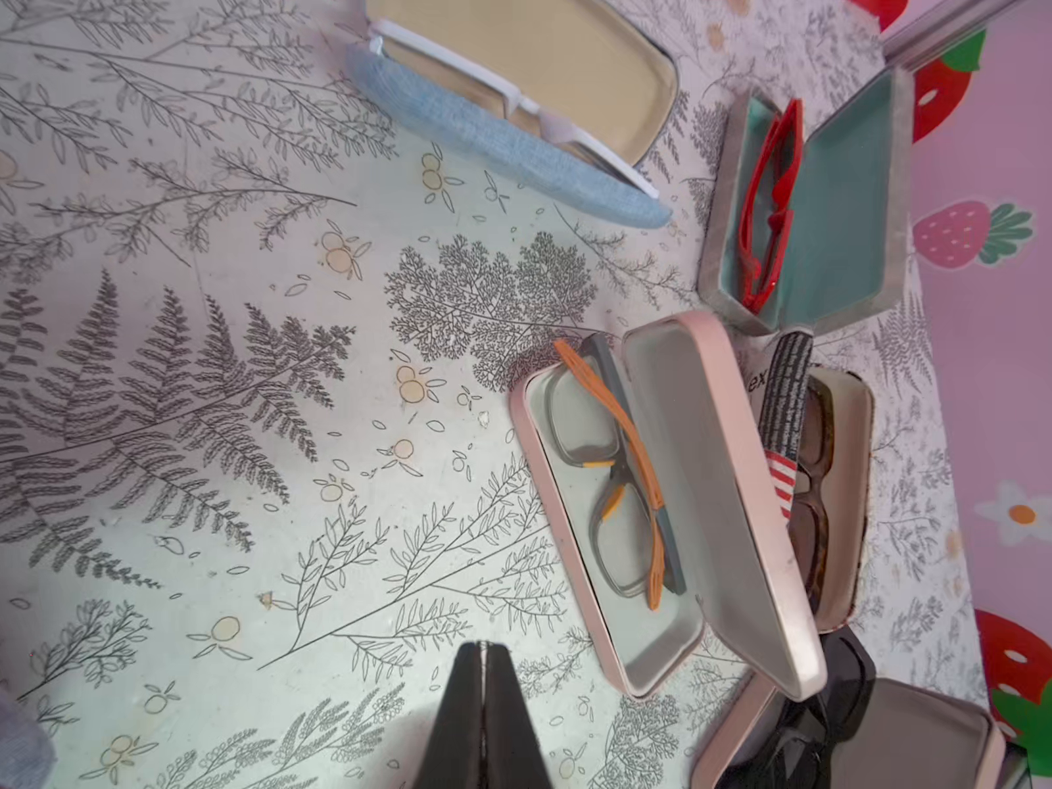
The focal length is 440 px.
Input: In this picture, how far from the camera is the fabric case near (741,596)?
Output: 20.1 cm.
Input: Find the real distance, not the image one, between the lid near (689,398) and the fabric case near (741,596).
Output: 9.0 cm.
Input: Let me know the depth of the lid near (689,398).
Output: 18.8 cm.
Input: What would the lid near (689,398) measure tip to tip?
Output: 16.4 cm.
